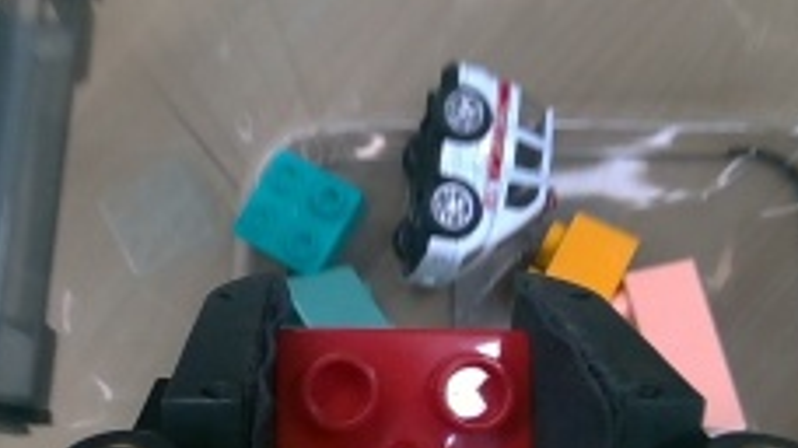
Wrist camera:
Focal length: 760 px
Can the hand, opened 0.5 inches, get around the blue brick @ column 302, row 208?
No

